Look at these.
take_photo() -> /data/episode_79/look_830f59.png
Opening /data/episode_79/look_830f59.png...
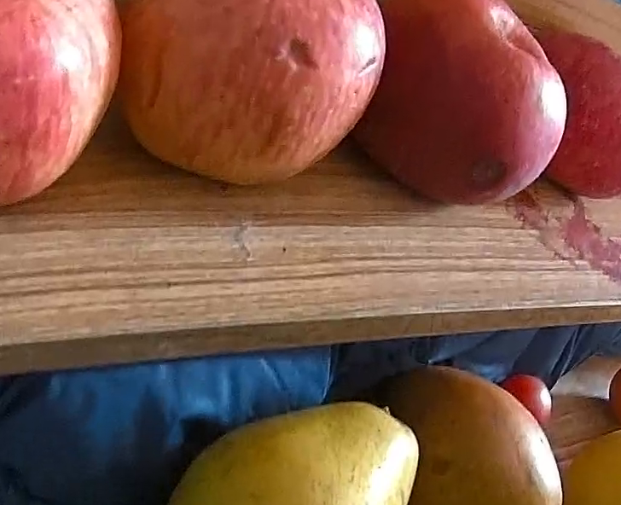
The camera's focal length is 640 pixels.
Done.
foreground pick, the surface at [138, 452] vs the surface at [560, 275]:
The surface at [138, 452]
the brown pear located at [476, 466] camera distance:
16.0 cm
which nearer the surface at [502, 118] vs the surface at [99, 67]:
The surface at [99, 67]
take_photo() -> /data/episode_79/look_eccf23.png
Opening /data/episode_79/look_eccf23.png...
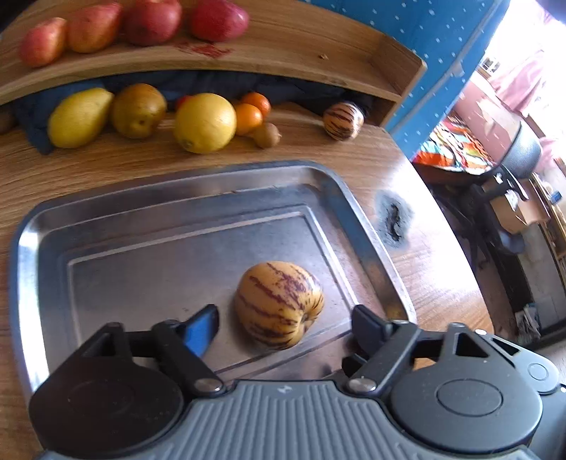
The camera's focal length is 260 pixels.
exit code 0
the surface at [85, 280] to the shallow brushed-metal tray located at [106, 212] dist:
5.5 cm
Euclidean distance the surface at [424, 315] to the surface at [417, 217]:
12.3 cm
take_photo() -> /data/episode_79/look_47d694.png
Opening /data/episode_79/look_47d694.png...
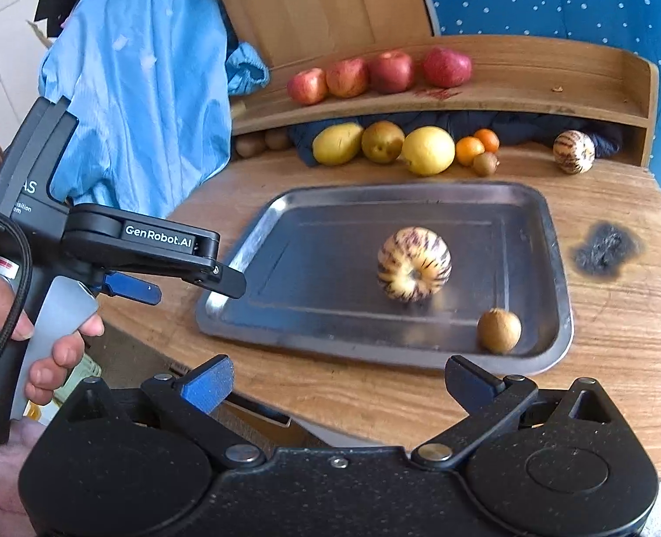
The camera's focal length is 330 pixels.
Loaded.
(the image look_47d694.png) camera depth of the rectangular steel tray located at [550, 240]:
21.4 cm
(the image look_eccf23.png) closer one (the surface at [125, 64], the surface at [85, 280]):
The surface at [85, 280]
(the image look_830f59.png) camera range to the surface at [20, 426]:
12.7 cm
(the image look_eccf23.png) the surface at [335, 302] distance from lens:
19.9 cm
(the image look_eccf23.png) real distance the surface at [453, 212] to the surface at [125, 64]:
185.4 cm
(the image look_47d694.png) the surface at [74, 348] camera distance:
14.0 cm
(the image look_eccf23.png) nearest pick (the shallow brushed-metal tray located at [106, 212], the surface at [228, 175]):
The shallow brushed-metal tray located at [106, 212]
